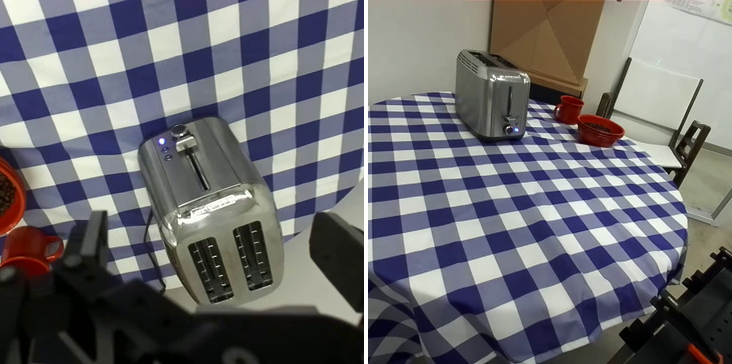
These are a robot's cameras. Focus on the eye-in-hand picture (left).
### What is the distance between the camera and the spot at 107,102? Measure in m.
0.521 m

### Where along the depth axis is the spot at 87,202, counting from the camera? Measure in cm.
62.0 cm

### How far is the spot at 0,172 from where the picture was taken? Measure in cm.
51.0 cm

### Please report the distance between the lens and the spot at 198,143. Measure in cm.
51.2 cm

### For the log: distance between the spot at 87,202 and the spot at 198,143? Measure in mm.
230 mm

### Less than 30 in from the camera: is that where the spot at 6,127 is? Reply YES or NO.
YES

